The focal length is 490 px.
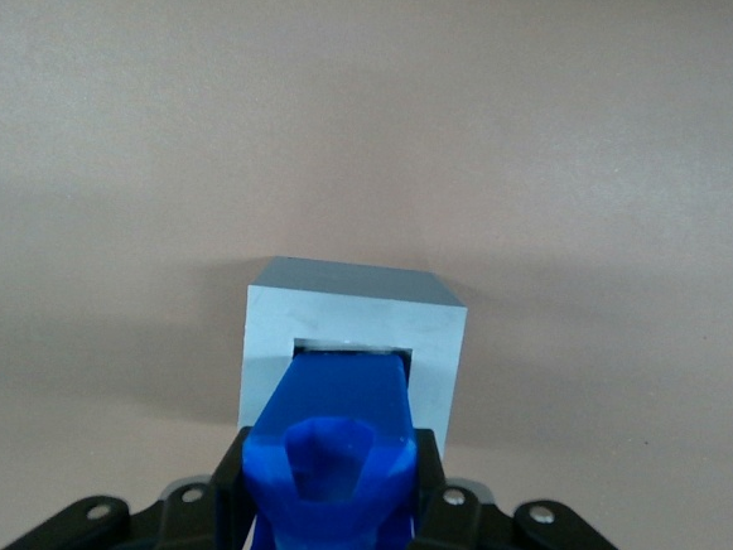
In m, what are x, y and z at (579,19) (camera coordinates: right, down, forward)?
(0.116, -0.139, 0.260)

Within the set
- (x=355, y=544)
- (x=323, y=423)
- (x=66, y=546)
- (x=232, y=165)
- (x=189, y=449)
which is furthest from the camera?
(x=189, y=449)

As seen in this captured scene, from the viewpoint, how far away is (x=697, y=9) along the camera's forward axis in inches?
10.38

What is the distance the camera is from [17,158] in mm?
254

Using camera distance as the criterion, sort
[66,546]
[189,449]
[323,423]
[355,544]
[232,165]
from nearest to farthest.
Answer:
[66,546]
[355,544]
[323,423]
[232,165]
[189,449]

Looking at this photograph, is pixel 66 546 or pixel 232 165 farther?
pixel 232 165

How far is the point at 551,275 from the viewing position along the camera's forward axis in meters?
0.286

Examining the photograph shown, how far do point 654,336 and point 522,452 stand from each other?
0.110 metres

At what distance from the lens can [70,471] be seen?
11.37 inches

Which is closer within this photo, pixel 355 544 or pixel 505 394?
pixel 355 544

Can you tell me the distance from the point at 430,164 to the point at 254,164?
0.096 meters

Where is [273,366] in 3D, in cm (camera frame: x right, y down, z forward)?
(-3.8, 3.7, 19.9)

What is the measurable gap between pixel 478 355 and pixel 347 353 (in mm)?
117

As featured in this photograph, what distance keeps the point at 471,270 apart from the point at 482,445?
0.113 m

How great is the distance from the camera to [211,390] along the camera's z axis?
0.285 m

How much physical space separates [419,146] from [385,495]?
193 millimetres

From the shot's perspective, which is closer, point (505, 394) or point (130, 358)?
point (130, 358)

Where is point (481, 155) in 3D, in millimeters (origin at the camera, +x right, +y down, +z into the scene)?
(64, -66, 270)

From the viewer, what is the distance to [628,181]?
278mm

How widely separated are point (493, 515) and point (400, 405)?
5.3cm

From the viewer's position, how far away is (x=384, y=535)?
0.410 ft

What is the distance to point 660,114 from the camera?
0.894 feet

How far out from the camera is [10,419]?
0.920 feet
